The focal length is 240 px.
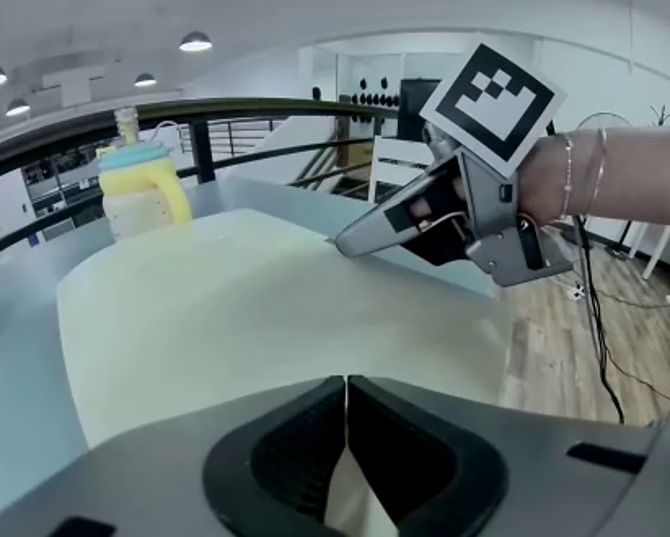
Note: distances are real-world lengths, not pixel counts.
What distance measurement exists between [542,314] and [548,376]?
0.483 metres

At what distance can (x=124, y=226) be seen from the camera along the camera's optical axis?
0.866 feet

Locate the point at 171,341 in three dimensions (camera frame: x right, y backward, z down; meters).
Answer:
(-0.101, -0.134, 0.046)

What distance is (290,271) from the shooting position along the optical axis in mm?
196

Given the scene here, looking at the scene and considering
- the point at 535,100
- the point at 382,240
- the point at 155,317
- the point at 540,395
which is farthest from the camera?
the point at 540,395

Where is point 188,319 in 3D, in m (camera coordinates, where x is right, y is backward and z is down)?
(-0.096, -0.147, 0.034)

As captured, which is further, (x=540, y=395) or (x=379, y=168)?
(x=379, y=168)

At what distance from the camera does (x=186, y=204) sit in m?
0.263

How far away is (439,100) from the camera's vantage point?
0.380 feet

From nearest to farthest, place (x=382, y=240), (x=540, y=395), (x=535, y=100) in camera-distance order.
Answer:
(x=535, y=100) < (x=382, y=240) < (x=540, y=395)

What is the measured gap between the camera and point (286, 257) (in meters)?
0.213

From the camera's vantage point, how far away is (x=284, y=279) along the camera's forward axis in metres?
0.187

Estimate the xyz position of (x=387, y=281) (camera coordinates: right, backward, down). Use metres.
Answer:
(0.042, -0.197, 0.011)

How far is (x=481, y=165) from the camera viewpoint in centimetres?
12.0

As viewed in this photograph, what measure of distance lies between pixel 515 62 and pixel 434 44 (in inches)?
207.92

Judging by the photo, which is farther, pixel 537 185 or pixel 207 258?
pixel 207 258

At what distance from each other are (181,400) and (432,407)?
0.125 m

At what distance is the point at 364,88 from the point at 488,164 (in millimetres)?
5853

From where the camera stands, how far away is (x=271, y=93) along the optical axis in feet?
12.758

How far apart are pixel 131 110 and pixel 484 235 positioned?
42.5cm

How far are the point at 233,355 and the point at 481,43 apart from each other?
0.231m

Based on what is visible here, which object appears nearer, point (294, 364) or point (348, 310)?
point (294, 364)

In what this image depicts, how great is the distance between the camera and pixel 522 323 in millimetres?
1176
